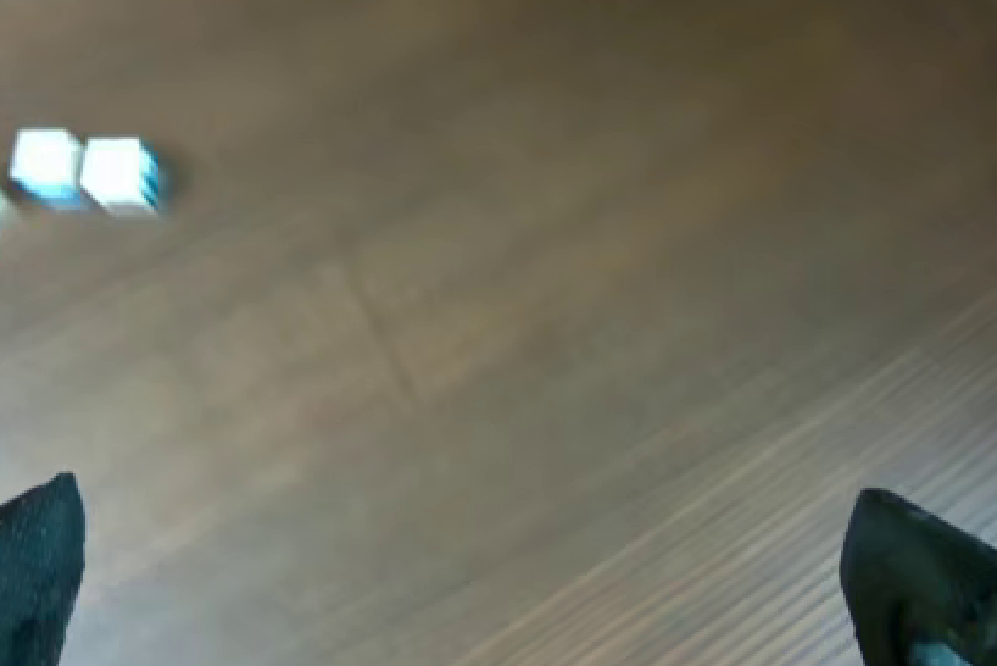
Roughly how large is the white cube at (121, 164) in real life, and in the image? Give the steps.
True size ≈ 4.6 cm
Endpoints: (121, 137), (121, 213)
Size in the image = 213 - 137 = 76 px
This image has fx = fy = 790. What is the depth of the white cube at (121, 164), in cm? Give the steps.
Depth = focal length · true size / size in the image = 790 · 4.6 / 76 = 47.8 cm
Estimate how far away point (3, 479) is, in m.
0.418
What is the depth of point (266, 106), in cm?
49.9
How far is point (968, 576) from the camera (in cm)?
7.2
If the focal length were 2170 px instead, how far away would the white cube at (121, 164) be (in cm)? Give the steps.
Depth = focal length · true size / size in the image = 2170 · 4.6 / 76 = 131.3 cm
